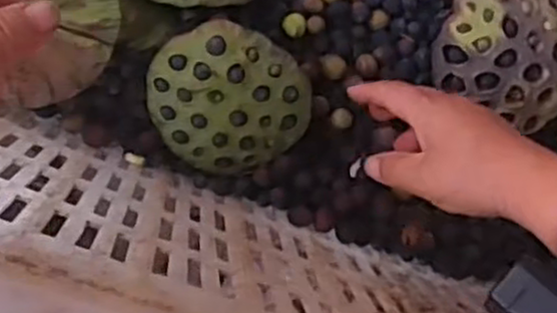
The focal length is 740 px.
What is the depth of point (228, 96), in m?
0.535
